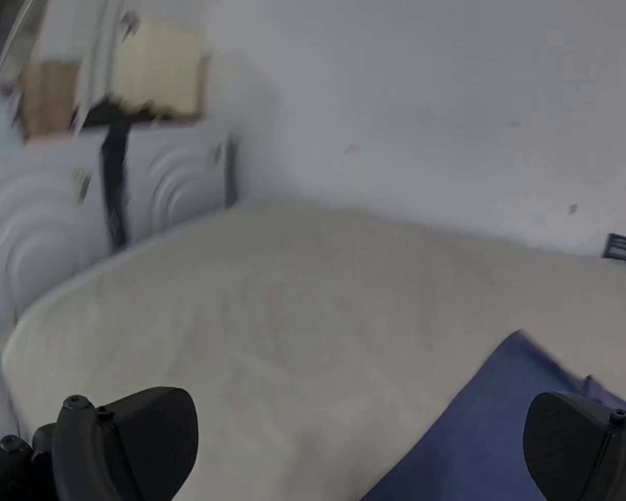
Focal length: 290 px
Input: If I drew a straight line from pixel column 220, row 297 to pixel column 503, row 59, how long would it be in mm? Just the number.
Output: 1260
Input: If I drew a straight line from pixel column 196, row 473 to pixel column 543, row 176, how long would it be in mm? Just the number.
Output: 1341
Input: If I drew a straight line from pixel column 222, row 42 to pixel column 534, row 75, how long would it be in mm? Just the number.
Output: 1519
Input: Pixel column 503, row 59 further away than pixel column 222, row 42? Reply YES or NO.
Output: NO.
Input: Report the depth value at pixel column 196, row 473. Give it in mm. Just the number.
Output: 235
Input: Can you tell me whether pixel column 224, row 41 or pixel column 543, row 176 is closer to the camera?
Output: pixel column 543, row 176
Input: For this image, is the camera closer to pixel column 220, row 297 or not, when compared with pixel column 534, row 75? Reply YES or NO.
Output: YES.
